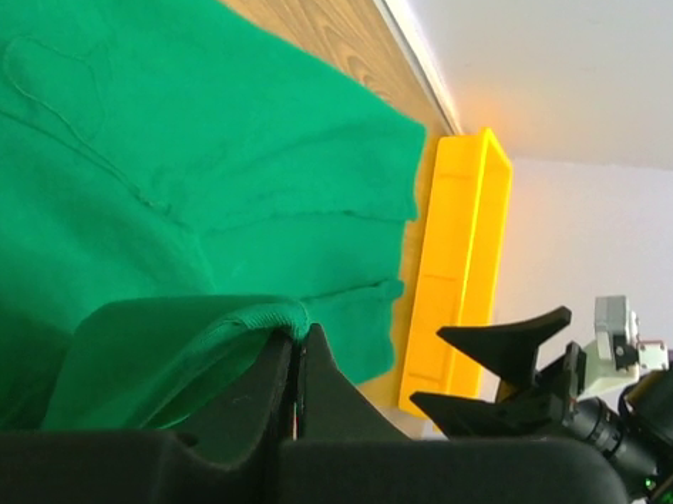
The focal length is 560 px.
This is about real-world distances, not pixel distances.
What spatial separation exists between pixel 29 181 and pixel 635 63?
0.597 m

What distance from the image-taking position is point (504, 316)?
90.6 cm

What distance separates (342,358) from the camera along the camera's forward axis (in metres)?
0.501

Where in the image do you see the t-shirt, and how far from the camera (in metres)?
[78, 130], 0.213 metres

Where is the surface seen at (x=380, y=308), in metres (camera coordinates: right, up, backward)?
(0.045, -0.058, -0.575)

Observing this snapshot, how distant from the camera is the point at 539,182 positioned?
0.917 m

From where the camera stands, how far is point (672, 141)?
74.9 cm

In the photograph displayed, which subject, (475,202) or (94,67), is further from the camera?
(475,202)

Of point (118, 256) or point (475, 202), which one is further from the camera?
point (475, 202)

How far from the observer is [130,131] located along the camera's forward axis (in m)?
0.239

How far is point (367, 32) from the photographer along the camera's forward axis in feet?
1.550

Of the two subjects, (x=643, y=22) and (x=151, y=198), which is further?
(x=643, y=22)

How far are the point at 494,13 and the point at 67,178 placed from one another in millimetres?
467

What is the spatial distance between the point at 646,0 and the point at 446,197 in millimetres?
286

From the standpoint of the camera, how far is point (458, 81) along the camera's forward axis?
698 millimetres

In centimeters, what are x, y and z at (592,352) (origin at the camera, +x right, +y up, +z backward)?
(21.4, -8.4, -46.7)

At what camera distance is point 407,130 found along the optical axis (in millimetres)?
572

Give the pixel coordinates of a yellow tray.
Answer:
(461,244)

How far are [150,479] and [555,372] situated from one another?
1.670ft
